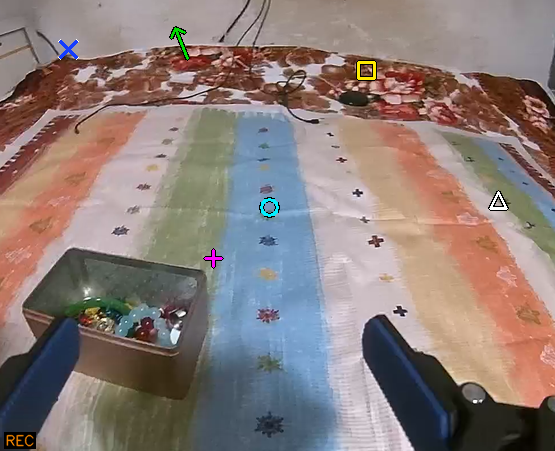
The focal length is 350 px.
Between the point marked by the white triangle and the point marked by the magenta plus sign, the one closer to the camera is the point marked by the magenta plus sign.
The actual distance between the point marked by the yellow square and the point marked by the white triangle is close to 611 millimeters.
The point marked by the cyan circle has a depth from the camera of 488 millimeters.
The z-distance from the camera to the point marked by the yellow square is 983 millimeters.
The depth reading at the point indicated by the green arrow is 1052 millimeters.
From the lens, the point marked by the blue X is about 1070 millimeters away.
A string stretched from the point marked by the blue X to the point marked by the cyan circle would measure 1195 millimeters.
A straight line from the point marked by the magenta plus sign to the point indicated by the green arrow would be 1020 millimeters long.
